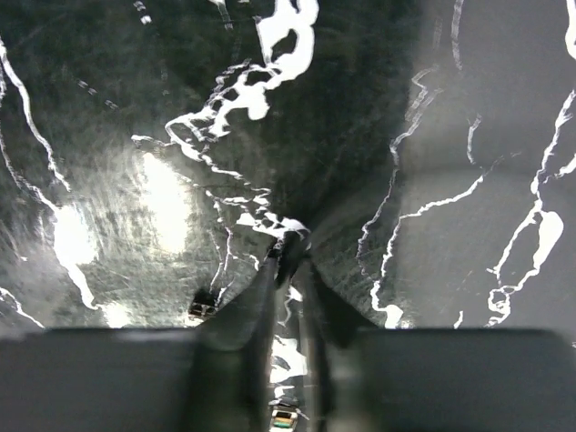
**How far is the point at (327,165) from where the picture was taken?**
127 mm

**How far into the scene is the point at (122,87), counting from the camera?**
115 mm

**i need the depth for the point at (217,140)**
123 mm

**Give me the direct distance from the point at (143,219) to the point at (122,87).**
50 mm

